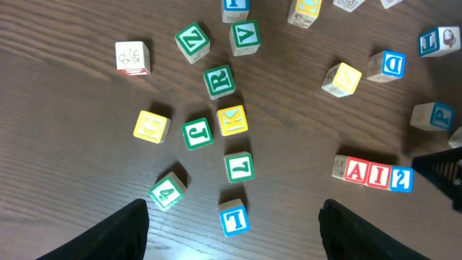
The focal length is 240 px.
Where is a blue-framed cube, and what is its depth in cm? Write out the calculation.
Pixel: (401, 181)
Edges: (401, 191), (402, 167)
Apparent span = √((402 − 401)² + (191 − 167)²) = 24 px
Real span ≈ 3.0 cm
Distance = focal length × real span / apparent span = 240 × 3.0 / 24 = 30.0 cm
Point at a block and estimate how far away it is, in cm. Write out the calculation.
Pixel: (193, 42)
Edges: (183, 29), (203, 56)
Apparent span = √((203 − 183)² + (56 − 29)²) = 34 px
Real span ≈ 3.8 cm
Distance = focal length × real span / apparent span = 240 × 3.8 / 34 = 26.8 cm
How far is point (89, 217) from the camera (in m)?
0.28
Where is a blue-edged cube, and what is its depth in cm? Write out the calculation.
Pixel: (233, 213)
Edges: (229, 202), (238, 233)
Apparent span = √((238 − 229)² + (233 − 202)²) = 32 px
Real span ≈ 3.7 cm
Distance = focal length × real span / apparent span = 240 × 3.7 / 32 = 27.8 cm
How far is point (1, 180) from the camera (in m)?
0.27
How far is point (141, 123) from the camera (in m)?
0.26
